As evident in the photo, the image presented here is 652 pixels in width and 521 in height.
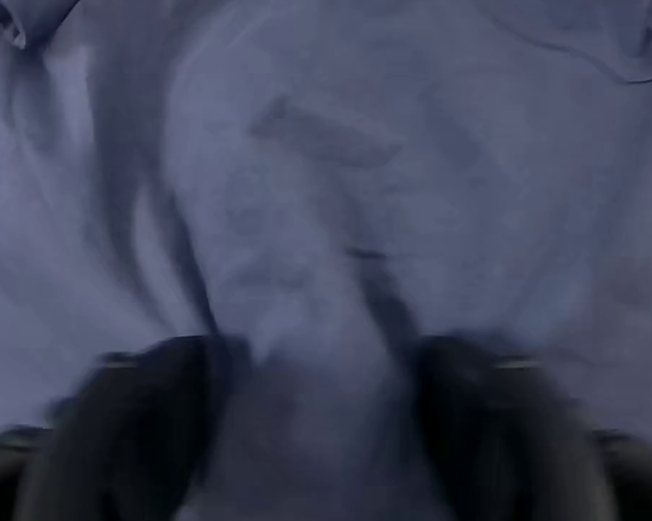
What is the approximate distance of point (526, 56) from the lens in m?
0.166

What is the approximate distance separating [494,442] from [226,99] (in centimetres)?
15.1

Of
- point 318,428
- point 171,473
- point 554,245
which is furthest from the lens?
point 554,245

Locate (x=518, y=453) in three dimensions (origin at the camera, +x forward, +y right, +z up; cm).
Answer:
(8.0, 4.2, -4.5)

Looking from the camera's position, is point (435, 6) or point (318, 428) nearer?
point (318, 428)

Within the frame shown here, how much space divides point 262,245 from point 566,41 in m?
0.185

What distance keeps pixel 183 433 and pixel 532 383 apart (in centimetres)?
9.9

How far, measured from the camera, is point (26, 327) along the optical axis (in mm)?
107

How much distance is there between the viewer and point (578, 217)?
5.94 inches

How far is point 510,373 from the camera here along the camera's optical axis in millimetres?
102

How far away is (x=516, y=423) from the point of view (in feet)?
0.276

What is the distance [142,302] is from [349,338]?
6.7 cm

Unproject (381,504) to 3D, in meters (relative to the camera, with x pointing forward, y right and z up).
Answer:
(0.126, 0.019, -0.085)

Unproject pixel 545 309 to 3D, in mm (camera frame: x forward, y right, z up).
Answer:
(143, 83, -22)

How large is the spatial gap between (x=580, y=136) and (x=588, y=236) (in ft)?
0.168

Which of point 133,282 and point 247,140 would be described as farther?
point 247,140

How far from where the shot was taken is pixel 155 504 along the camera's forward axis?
94 millimetres

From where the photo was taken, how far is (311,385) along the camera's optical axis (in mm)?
129

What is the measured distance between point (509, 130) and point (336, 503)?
0.158 metres

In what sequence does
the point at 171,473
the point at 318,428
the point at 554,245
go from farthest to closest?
the point at 554,245 > the point at 318,428 > the point at 171,473

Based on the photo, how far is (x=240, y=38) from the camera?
159 millimetres

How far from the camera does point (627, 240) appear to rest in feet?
0.397
